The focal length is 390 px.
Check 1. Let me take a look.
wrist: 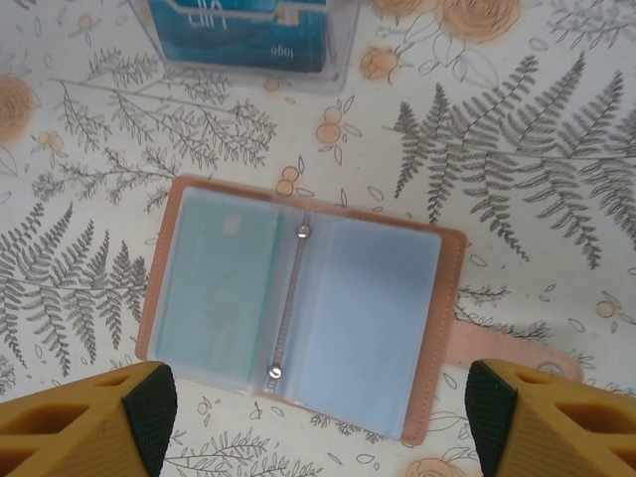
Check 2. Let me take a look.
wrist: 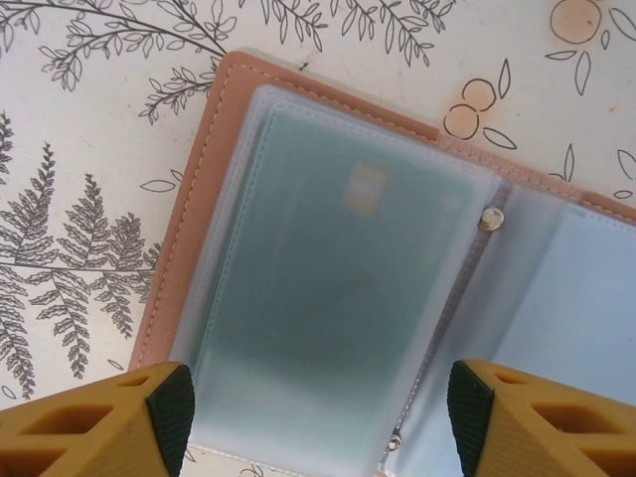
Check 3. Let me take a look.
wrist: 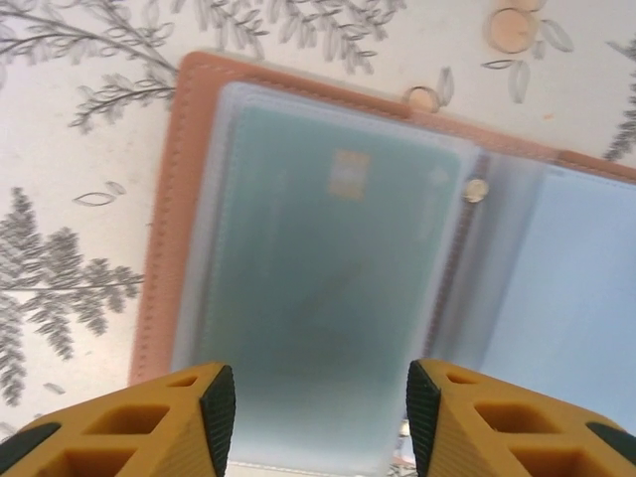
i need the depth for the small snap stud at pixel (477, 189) 0.108 meters.
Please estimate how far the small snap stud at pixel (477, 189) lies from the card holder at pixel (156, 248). 0.089 meters.
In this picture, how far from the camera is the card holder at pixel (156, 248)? 0.105 meters.
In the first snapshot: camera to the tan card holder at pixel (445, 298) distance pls 0.188 meters.
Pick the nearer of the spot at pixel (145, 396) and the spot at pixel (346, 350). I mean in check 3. The spot at pixel (145, 396).
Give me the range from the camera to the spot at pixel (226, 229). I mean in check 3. 0.102 meters.
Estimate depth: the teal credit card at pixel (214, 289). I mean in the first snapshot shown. 0.203 meters.
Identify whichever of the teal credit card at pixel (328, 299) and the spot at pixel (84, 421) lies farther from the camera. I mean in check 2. The teal credit card at pixel (328, 299).
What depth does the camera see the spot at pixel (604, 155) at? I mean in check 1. 0.181 meters.
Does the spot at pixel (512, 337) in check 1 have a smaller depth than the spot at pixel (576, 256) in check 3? No.
